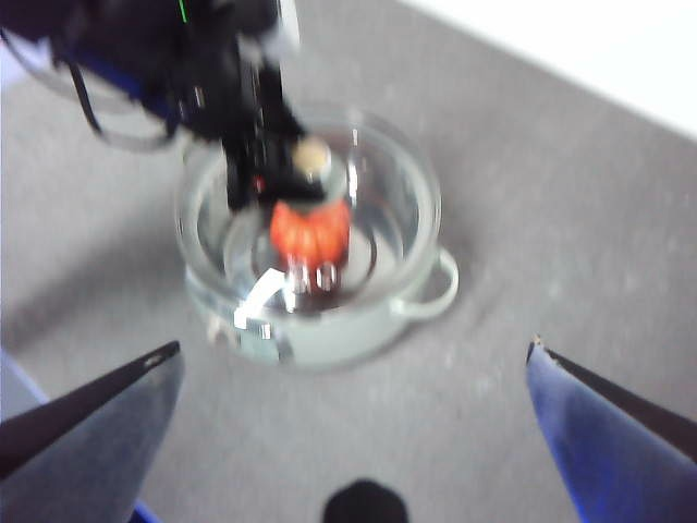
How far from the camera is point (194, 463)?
1.515ft

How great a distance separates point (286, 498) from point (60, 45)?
0.39 m

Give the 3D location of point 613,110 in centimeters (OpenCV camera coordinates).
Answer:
(36.4, -21.2, 70.1)

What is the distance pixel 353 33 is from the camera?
786 mm

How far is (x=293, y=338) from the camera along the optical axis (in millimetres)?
413

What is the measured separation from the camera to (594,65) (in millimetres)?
707

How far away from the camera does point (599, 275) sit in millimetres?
567

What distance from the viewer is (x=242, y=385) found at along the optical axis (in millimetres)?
499

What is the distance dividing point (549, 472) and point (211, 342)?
0.36 meters

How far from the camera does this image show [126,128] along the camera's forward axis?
67.7 cm

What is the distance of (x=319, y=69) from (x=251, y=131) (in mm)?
419

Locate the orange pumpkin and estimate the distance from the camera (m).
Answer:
[310, 229], 0.459 m

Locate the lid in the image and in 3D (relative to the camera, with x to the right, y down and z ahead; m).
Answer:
[403, 185], at (0.046, -0.074, 0.489)

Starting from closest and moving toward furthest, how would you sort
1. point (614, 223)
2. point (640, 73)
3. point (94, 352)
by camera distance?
point (94, 352), point (614, 223), point (640, 73)

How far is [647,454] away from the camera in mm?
87

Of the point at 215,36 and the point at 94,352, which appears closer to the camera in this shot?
the point at 215,36

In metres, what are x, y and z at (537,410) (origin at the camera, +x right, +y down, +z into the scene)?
(0.045, 0.038, 0.124)

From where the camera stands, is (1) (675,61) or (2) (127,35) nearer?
(2) (127,35)

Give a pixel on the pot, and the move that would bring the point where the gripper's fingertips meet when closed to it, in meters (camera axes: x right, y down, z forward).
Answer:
(328, 339), offset (-0.025, 0.043, 0.288)

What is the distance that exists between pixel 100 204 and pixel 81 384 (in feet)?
0.75
